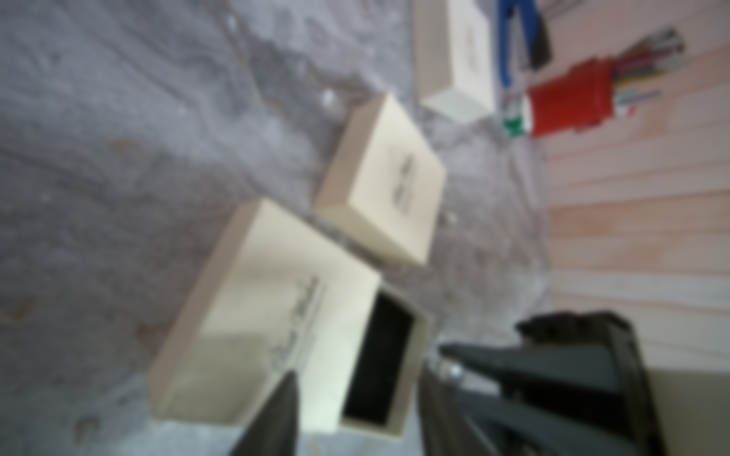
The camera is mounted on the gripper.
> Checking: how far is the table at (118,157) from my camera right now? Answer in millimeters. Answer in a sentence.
The estimated depth of the table at (118,157) from the camera is 100 mm.
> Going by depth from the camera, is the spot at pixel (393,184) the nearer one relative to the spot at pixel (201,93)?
No
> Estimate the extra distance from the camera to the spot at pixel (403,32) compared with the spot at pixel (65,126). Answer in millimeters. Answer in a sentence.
With the spot at pixel (65,126) set to zero depth, the spot at pixel (403,32) sits at 136 mm.
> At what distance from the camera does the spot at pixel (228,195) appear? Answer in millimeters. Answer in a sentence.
In this image, the depth of the spot at pixel (228,195) is roughly 126 mm.
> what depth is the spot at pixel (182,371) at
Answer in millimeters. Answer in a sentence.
Looking through the camera, the spot at pixel (182,371) is about 83 mm away.
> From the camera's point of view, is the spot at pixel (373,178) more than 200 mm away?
No
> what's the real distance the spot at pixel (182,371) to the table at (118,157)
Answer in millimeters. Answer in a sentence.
As the crow flies, the spot at pixel (182,371) to the table at (118,157) is 81 mm.
